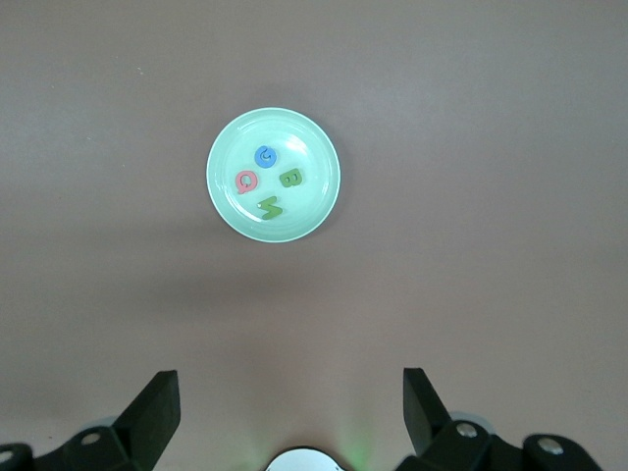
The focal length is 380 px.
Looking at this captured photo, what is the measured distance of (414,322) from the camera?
0.635 meters

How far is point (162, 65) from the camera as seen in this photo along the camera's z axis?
0.554 meters

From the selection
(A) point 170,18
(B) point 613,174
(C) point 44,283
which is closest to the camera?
(A) point 170,18

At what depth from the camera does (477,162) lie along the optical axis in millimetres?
580

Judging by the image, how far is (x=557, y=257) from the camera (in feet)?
2.001

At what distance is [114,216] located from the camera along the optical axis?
601mm

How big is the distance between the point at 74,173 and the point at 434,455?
65.9 cm

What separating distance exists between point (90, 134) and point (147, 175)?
0.103 metres

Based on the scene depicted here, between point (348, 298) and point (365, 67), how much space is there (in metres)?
0.358

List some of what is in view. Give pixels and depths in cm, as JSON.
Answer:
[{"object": "mint green plate", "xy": [312, 142], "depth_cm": 57.0}]

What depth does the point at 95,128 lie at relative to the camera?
1.880 feet

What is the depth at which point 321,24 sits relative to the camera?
1.775ft

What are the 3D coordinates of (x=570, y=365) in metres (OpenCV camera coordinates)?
(0.439, 0.222, 0.649)

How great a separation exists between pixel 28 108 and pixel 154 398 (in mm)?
632

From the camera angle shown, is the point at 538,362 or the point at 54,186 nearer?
the point at 54,186

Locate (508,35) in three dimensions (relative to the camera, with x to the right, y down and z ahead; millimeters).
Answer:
(278, -290, 542)

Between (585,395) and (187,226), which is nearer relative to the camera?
(187,226)

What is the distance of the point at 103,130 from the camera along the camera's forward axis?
1.883 feet
